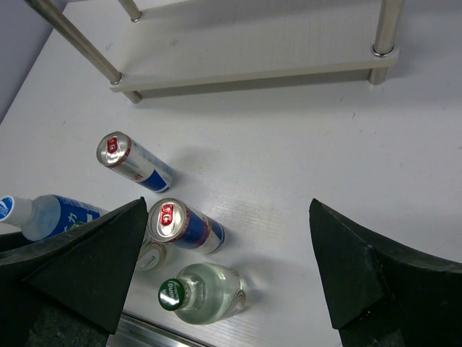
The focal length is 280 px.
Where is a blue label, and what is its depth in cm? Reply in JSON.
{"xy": [7, 202], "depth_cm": 30.5}
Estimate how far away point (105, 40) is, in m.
0.710
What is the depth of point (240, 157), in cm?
47.5
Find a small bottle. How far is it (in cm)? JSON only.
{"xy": [206, 293], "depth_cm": 28.0}
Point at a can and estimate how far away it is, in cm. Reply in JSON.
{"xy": [119, 152], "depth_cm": 38.2}
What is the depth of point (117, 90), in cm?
54.3
